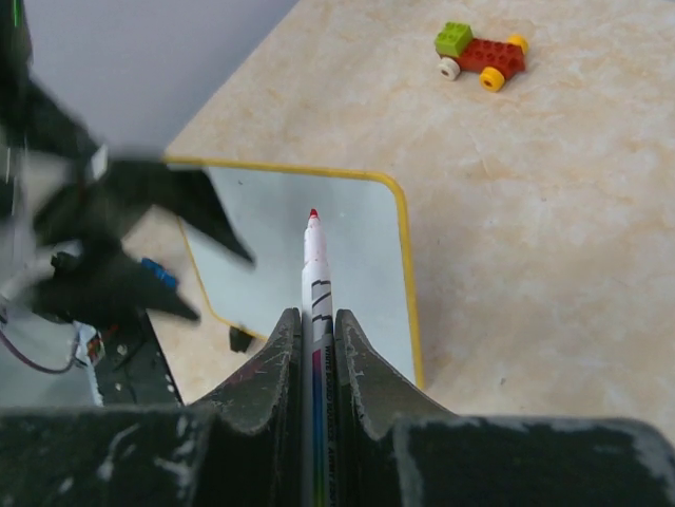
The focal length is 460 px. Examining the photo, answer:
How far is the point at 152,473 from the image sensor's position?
3.1 cm

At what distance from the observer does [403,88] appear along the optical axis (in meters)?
0.61

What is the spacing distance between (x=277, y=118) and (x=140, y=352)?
1.343 ft

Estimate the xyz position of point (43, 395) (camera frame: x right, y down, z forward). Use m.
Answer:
(-0.475, 0.229, 0.727)

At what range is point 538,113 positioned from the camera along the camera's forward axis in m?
0.49

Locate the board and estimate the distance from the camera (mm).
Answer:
(363, 243), 355 mm

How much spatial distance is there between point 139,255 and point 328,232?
1.669 ft

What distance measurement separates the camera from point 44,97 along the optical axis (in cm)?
26.0

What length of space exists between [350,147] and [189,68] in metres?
0.45

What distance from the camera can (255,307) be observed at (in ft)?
1.65

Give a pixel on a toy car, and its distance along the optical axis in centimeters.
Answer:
(479, 58), 52.8 centimeters

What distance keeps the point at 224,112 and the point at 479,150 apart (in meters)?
0.49

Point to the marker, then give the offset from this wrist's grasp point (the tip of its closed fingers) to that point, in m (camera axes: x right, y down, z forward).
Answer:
(315, 264), offset (-0.003, -0.018, 0.008)

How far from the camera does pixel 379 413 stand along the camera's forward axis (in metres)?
0.07

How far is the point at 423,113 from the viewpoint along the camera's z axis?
1.883 ft

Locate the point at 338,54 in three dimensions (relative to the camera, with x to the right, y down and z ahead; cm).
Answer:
(0.1, -31.2, 71.7)

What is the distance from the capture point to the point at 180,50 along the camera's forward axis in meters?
0.84

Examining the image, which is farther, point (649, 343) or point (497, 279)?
point (497, 279)

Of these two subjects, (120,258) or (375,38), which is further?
(375,38)
